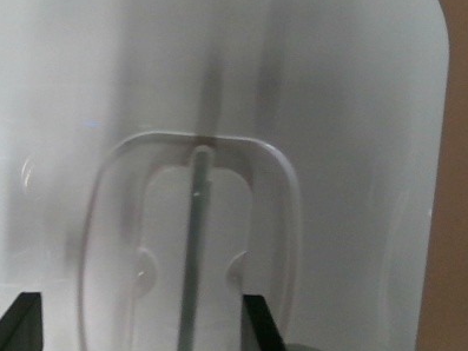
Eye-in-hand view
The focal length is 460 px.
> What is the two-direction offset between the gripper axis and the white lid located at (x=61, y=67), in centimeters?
The alignment correction needed for the white lid located at (x=61, y=67) in the gripper frame is 3.5 cm to the left and 9.0 cm up.
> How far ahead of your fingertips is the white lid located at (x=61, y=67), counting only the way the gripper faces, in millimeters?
Around 33 mm forward.
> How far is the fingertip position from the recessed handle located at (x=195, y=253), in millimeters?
About 49 mm.
